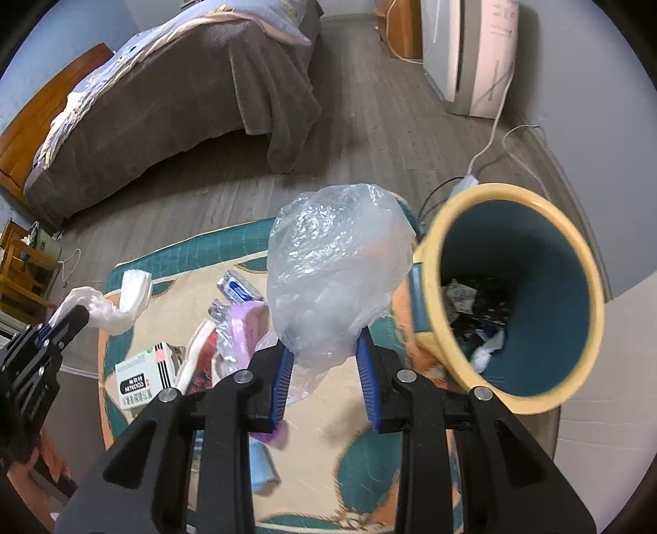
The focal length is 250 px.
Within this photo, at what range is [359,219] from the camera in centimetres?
9.1

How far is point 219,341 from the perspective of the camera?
0.227 meters

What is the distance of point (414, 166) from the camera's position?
61.8cm

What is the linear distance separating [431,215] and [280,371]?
561 mm

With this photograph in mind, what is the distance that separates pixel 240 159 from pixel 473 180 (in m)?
0.706

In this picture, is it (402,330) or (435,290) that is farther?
(402,330)

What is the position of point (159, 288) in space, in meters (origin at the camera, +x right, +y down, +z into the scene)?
(-0.240, 0.029, 0.311)

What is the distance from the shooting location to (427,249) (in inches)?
8.85

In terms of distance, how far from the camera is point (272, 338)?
10.7cm

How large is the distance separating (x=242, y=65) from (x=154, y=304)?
1.716 ft

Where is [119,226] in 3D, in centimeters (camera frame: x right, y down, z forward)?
(-86.2, -17.6, 78.7)

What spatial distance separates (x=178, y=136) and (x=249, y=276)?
2.059 ft

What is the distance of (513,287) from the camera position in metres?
0.348

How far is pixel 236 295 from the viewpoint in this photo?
27.6cm

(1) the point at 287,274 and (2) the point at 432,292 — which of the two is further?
(2) the point at 432,292

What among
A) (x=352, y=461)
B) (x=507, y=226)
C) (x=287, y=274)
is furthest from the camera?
(x=507, y=226)

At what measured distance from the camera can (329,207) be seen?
0.093 metres
